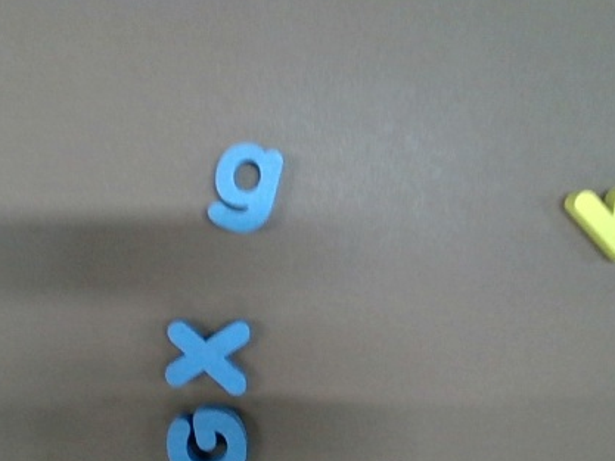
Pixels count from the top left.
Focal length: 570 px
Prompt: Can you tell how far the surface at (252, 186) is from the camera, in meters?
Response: 0.217 m

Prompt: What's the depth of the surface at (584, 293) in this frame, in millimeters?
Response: 230 mm

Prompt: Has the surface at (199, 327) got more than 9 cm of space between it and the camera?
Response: Yes

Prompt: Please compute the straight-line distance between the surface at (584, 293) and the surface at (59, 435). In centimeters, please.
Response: 21.4 cm

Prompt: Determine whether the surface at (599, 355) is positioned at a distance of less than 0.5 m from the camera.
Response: Yes

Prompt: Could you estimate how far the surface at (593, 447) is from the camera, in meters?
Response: 0.233 m

